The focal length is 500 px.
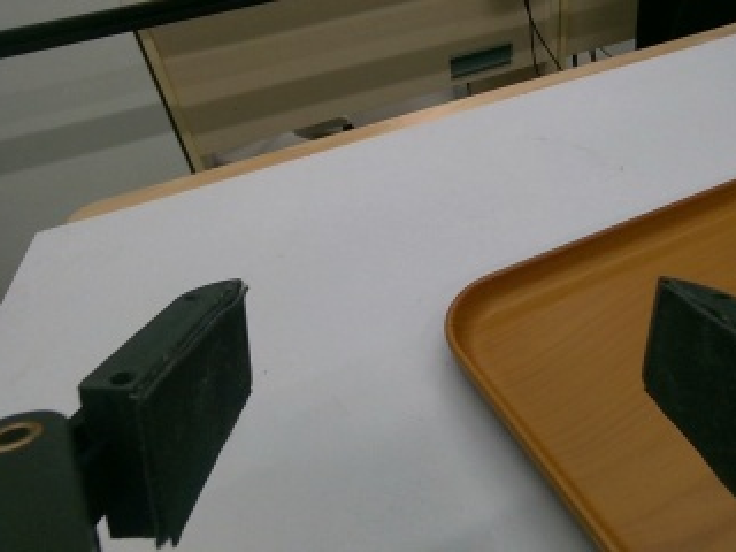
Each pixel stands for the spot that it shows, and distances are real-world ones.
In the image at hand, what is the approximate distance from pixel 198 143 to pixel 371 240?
3.879 feet

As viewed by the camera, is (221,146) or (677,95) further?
(221,146)

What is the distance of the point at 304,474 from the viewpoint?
0.164 meters

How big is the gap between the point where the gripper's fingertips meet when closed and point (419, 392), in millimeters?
79

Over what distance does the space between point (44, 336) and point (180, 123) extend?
1152 mm

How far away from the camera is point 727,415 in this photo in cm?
7.5

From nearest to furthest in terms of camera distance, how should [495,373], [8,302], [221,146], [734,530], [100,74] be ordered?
[734,530]
[495,373]
[8,302]
[100,74]
[221,146]

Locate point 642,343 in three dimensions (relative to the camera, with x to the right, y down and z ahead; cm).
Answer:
(10.1, 2.5, 17.8)

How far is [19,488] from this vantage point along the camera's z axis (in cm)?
5.2

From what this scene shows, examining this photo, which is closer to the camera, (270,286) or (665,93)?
(270,286)

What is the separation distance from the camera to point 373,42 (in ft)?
4.357

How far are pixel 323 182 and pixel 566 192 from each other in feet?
0.538

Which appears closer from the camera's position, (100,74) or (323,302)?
(323,302)

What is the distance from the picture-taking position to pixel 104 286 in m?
0.290

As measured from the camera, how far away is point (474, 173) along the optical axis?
324mm

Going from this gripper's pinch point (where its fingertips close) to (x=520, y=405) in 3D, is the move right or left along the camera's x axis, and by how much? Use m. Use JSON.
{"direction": "right", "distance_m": 0.036}

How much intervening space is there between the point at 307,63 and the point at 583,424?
4.303 ft

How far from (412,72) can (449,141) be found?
3.724ft

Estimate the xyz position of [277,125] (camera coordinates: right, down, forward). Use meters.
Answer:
(-0.244, -0.408, 1.364)

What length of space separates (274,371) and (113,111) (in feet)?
4.002

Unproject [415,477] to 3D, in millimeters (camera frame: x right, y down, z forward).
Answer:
(15, 63, 155)

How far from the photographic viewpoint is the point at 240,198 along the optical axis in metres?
0.357

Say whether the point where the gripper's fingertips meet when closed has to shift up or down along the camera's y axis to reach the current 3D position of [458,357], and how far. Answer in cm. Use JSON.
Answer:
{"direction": "down", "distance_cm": 2.2}

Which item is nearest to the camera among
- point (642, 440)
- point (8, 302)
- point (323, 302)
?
point (642, 440)

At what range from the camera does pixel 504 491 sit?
14.6 cm

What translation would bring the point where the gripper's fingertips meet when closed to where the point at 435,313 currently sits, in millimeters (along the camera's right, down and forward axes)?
(14, 9, 104)

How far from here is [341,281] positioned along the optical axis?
0.250 metres
